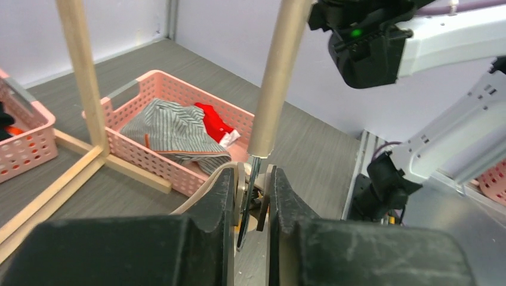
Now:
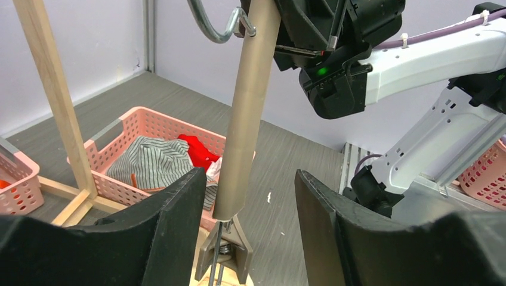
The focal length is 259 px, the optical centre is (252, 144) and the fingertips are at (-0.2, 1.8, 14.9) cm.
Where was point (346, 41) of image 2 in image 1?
[387, 3]
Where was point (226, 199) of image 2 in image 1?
[262, 139]
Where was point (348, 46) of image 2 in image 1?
[387, 10]
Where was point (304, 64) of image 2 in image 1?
[338, 22]
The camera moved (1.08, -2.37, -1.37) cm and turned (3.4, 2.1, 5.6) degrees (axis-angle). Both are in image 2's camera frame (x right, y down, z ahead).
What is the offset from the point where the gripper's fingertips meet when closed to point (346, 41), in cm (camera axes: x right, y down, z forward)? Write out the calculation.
Same point in image 1: (387, 3)
Lens distortion: small
Without the rotation = (387, 3) rotated by (-3.4, -2.1, -5.6) degrees = (358, 13)
Shift in y = 13 - 41 = -28 px
Pixels from centre = 13 - 144 = -131 px
Depth = (focal length · move down - pixels from centre · move ahead) / shift = (259 · (-2.37) - (-131) · (-1.37)) / (-28) = (-613.83 - 179.47) / (-28) = -793.3 / (-28) = 28.3 cm
Right of the camera ≈ 10.4 cm
Down from the camera ≈ -11.4 cm
From the fingertips = (right, down, depth) - fingertips = (10.4, -11.4, 28.3) - (-0.2, 1.8, 14.9) = (10.6, -13.2, 13.4) cm
Would closing now pinch that exact spot? no
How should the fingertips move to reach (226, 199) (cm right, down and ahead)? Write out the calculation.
Same point in image 1: (262, 139)
Lens distortion: small
Without the rotation = (262, 139) rotated by (-3.4, -2.1, -5.6) degrees = (253, 154)
Shift in y = 154 - 199 = -45 px
Pixels from centre = 154 - 144 = 10 px
Depth = (focal length · move down - pixels from centre · move ahead) / shift = (259 · (-2.37) - 10 · (-1.37)) / (-45) = (-613.83 - (-13.7)) / (-45) = -600.13 / (-45) = 13.3 cm
Right of the camera = (x - centre x) · depth / focal length = (226 - 252) · 13.3 / 259 = -1.3 cm
Down from the camera = (y - centre y) · depth / focal length = (199 - 144) · 13.3 / 259 = 2.8 cm
From the fingertips = (right, down, depth) - fingertips = (-1.3, 2.8, 13.3) - (-0.2, 1.8, 14.9) = (-1.1, 1.0, -1.6) cm
Would closing now pinch that exact spot? yes
